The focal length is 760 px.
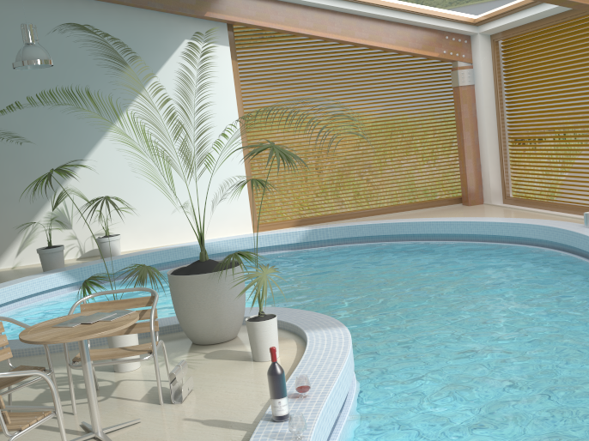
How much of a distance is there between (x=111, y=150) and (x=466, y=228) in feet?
19.7

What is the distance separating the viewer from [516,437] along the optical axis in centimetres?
455

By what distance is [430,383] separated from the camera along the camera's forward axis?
5.68 meters

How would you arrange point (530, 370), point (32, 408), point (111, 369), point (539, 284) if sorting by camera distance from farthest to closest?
point (539, 284) → point (111, 369) → point (530, 370) → point (32, 408)

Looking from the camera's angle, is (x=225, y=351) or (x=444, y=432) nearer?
(x=444, y=432)

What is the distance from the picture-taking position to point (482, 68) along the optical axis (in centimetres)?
1344

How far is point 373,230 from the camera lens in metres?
12.6

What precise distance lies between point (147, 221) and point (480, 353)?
8.10 metres

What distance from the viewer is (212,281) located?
6353mm

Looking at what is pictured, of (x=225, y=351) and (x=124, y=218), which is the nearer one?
(x=225, y=351)

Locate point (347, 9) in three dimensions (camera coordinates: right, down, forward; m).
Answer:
(0.90, -3.56, 12.94)

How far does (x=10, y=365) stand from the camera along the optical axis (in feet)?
17.2

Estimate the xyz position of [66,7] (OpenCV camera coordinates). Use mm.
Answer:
(-3681, -3446, 12582)

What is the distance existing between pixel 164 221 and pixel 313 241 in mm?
2606

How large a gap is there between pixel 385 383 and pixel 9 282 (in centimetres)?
684

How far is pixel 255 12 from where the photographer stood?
42.2 ft

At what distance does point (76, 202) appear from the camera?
12886mm

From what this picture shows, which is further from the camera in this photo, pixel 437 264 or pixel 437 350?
pixel 437 264

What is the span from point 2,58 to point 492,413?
407 inches

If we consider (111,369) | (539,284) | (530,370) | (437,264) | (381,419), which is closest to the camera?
(381,419)

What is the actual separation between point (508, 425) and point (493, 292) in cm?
364

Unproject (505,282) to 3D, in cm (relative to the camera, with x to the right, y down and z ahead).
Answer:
(243, 72, 866)

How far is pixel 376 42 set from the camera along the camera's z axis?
13341mm
